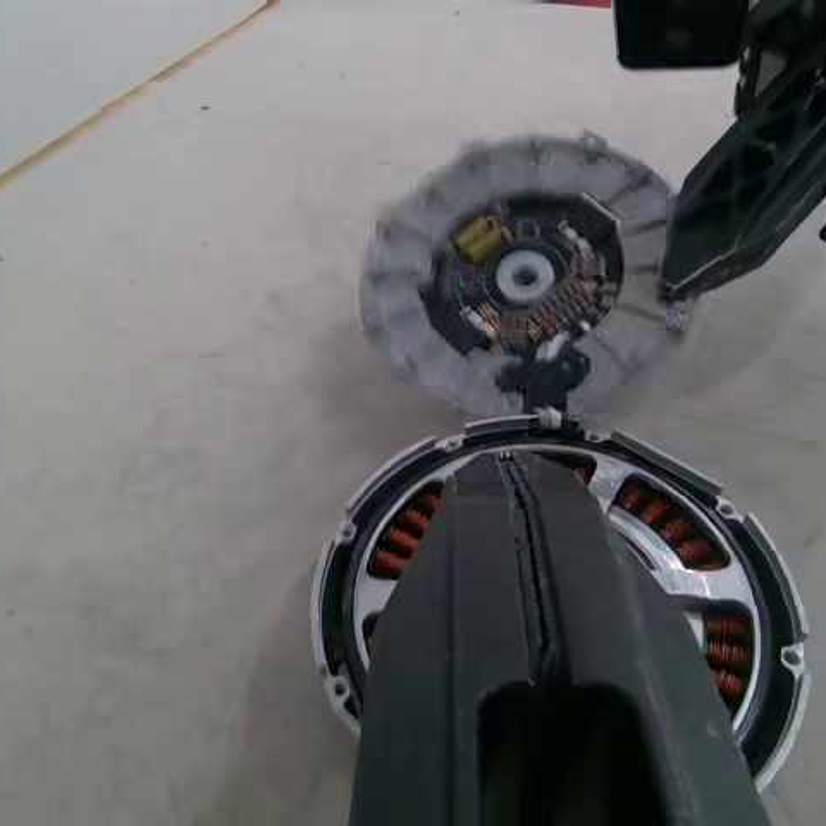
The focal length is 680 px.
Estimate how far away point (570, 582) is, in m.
0.066
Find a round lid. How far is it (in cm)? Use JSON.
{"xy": [515, 277], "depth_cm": 17.9}
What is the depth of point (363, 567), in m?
0.139
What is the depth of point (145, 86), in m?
0.367
